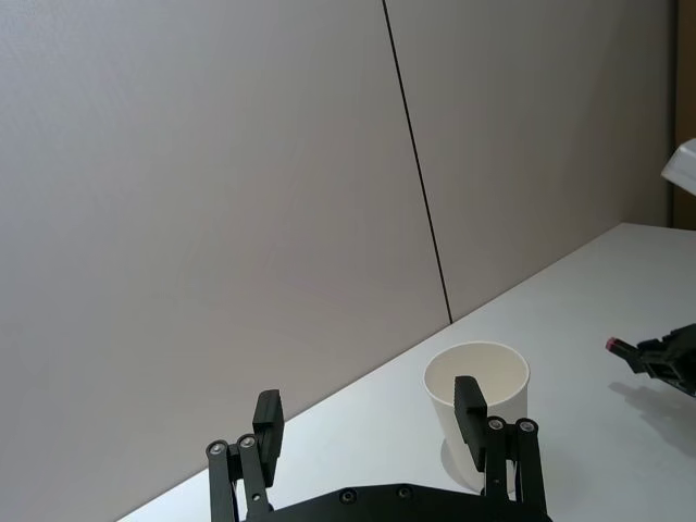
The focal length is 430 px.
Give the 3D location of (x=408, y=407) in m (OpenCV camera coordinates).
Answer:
(0.065, 0.170, 0.477)

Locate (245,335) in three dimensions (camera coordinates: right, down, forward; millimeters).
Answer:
(-114, 88, 466)

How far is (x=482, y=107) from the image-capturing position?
556 mm

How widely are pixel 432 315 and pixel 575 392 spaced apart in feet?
0.650

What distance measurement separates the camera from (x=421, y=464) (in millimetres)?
408

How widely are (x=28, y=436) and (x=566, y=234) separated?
736 millimetres

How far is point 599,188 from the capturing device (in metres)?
0.705

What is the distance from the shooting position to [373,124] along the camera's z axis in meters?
0.487

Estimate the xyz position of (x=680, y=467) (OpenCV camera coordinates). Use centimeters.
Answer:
(27.2, 17.5, 35.1)

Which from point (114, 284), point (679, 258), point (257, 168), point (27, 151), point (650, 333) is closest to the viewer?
point (27, 151)

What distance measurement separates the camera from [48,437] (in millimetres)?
394

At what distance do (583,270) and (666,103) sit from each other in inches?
13.90

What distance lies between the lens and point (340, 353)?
0.528 metres

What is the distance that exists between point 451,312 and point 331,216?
0.236 meters

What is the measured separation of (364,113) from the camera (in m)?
0.479

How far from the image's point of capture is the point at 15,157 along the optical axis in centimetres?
34.2

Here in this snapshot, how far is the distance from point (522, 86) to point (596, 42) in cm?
16.3

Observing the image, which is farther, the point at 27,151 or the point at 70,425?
the point at 70,425

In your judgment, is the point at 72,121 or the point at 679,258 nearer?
the point at 72,121

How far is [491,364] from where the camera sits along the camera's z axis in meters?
0.367

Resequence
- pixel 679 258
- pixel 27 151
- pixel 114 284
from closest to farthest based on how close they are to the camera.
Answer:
pixel 27 151, pixel 114 284, pixel 679 258

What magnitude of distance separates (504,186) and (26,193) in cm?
54.7

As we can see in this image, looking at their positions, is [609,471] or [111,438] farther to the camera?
[111,438]
